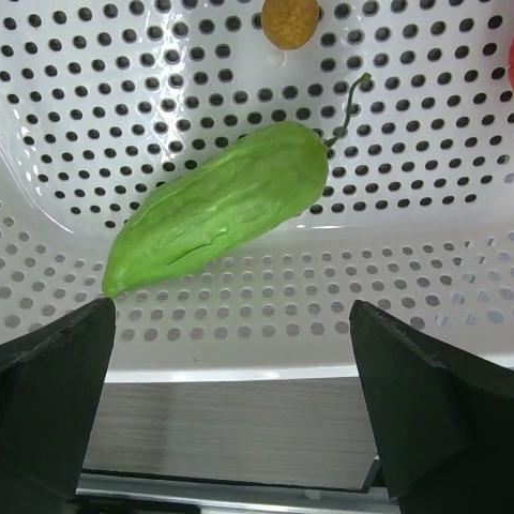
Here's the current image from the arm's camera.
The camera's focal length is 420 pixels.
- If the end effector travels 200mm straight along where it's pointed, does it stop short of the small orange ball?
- no
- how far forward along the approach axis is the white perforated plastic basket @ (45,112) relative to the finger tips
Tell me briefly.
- Still 109mm.
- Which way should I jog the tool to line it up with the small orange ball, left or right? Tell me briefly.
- The small orange ball? right.
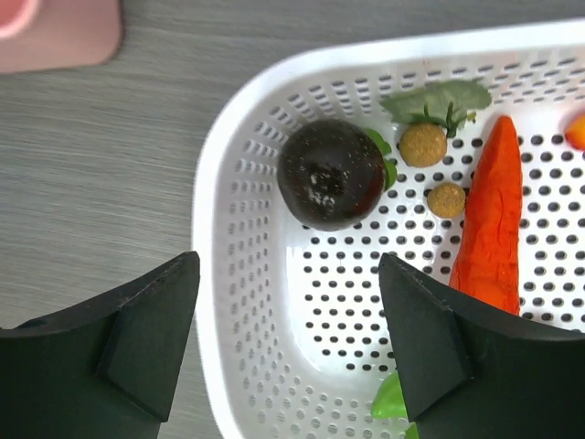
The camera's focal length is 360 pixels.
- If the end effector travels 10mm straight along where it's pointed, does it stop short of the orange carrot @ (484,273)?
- yes
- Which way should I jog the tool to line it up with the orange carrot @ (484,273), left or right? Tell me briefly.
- The orange carrot @ (484,273)? right.
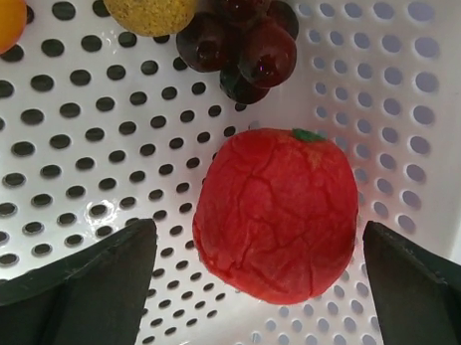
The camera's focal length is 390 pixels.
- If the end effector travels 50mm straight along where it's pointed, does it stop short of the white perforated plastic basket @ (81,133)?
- no
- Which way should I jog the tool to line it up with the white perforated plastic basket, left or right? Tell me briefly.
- The white perforated plastic basket? left.
